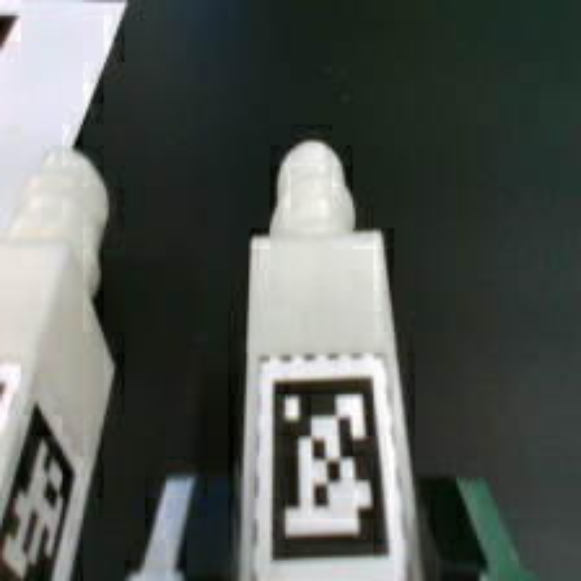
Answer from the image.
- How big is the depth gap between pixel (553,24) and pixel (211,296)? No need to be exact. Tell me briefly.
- About 56 millimeters.
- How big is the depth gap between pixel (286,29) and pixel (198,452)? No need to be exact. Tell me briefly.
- About 77 millimeters.
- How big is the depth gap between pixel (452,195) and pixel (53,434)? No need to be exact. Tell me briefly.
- About 53 millimeters.
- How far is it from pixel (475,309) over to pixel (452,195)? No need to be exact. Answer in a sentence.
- My estimate is 29 millimeters.
